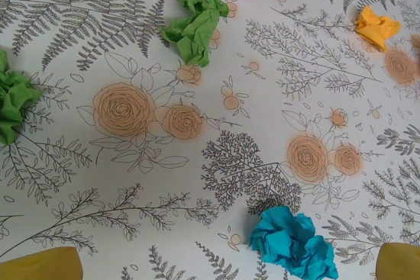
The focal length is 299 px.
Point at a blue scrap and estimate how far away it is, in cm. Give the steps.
Location: (292, 246)
Opposite edges: (258, 224), (335, 265)
Span in pixels = √((335 - 258)² + (265 - 224)²) = 87 px
Actual span ≈ 5.6 cm
Depth = focal length × actual span / span in pixels = 299 × 5.6 / 87 = 19.2 cm
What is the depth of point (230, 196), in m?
0.211
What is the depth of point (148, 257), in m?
0.182
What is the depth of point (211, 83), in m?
0.231
